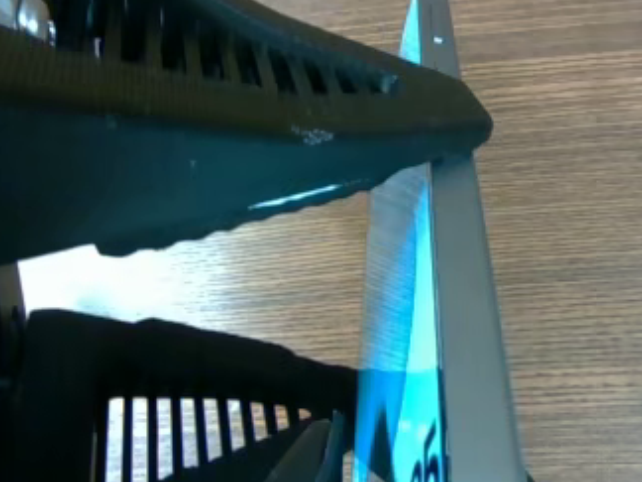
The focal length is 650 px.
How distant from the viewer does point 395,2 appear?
0.295 metres

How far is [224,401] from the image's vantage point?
14.6cm

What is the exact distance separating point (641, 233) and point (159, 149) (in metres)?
0.248

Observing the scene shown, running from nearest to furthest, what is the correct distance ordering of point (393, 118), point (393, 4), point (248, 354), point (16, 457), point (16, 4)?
1. point (16, 4)
2. point (393, 118)
3. point (16, 457)
4. point (248, 354)
5. point (393, 4)

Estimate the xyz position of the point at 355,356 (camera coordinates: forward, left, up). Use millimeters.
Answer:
(281, -16, -50)

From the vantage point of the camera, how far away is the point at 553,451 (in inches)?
10.27

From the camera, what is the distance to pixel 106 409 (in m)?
0.142

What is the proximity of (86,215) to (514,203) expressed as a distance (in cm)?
23.3

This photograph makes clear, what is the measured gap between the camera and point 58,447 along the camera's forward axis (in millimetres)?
129

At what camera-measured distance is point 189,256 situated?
303 millimetres

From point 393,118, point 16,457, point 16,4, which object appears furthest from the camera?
point 16,457

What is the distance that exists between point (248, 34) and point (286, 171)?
0.027 metres

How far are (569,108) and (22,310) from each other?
0.227 meters

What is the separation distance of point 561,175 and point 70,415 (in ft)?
0.709

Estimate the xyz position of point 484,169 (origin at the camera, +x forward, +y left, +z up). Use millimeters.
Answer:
(279, -73, 32)

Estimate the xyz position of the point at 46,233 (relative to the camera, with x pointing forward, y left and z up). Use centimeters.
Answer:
(6.7, 2.7, 0.1)

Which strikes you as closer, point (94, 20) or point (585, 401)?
point (94, 20)

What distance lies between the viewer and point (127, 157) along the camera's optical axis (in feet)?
0.218

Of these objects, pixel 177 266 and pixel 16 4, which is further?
pixel 177 266

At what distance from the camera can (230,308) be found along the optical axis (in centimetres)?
29.6

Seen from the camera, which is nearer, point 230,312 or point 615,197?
point 615,197

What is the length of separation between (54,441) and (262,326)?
165mm

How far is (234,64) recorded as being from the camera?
3.55 inches
